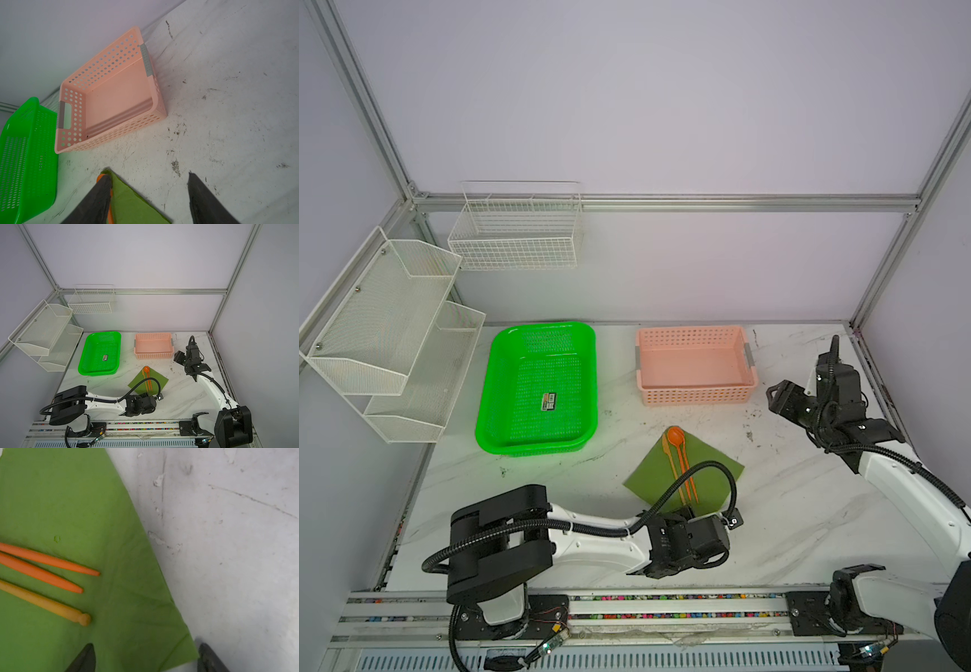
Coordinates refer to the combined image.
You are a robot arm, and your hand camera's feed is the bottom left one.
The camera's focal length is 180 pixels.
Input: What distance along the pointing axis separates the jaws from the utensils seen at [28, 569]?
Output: 2.3 in
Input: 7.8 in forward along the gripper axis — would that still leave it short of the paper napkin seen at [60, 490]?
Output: Nope
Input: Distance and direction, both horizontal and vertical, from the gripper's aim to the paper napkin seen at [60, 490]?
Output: 2.5 in left, then 2.6 in up
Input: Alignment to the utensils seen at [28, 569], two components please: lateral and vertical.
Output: 3.5 in left, then 0.5 in up
